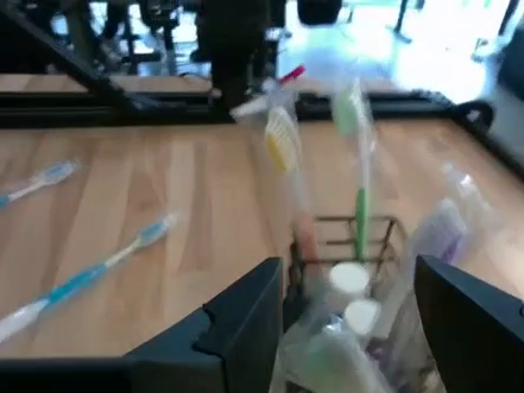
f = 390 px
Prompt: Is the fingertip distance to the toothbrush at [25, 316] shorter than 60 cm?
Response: yes

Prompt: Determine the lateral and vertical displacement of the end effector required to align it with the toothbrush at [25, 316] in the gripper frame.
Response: 23.1 cm left, 11.9 cm down

